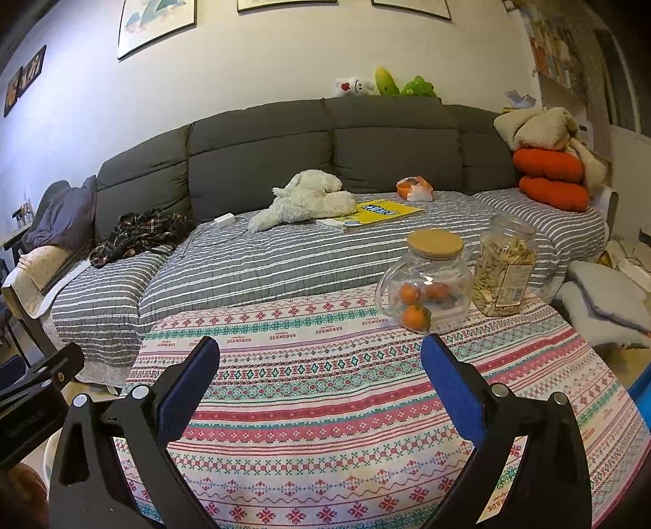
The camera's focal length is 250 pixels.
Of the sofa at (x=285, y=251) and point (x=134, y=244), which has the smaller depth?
the sofa at (x=285, y=251)

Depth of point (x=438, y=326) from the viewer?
Close to 32.3 cm.

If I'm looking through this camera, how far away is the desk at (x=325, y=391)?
Looks like 27.4 cm.

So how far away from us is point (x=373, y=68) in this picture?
The camera is 88.5 cm from point (x=373, y=68).

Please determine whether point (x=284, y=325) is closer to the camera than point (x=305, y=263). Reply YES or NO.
YES

